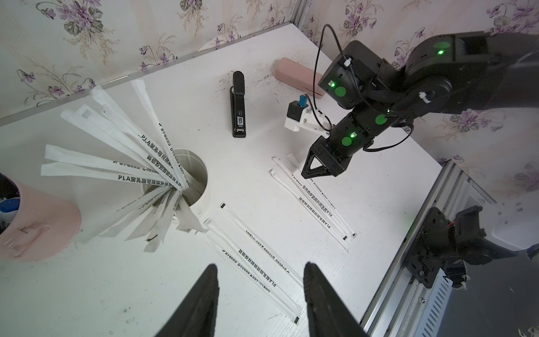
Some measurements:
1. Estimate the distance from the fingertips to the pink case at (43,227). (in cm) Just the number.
34.0
